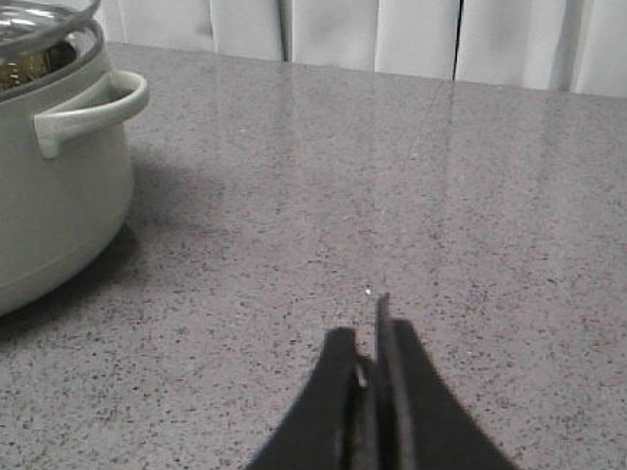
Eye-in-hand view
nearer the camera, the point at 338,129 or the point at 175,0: point at 338,129
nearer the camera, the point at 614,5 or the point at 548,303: point at 548,303
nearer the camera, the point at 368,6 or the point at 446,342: point at 446,342
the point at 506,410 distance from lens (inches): 14
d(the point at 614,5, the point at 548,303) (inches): 16
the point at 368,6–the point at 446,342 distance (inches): 19
